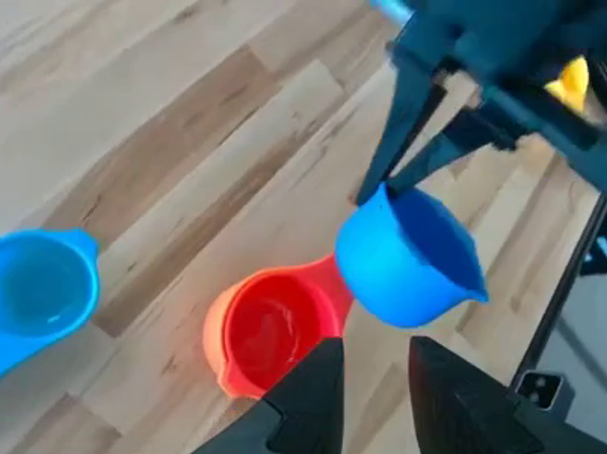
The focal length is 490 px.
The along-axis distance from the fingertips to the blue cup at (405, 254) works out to 12.1 centimeters.
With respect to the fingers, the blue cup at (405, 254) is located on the right.
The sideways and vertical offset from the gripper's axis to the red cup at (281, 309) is 5.0 centimeters left and 8.5 centimeters down.
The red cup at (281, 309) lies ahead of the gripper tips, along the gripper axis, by 21.9 centimeters.
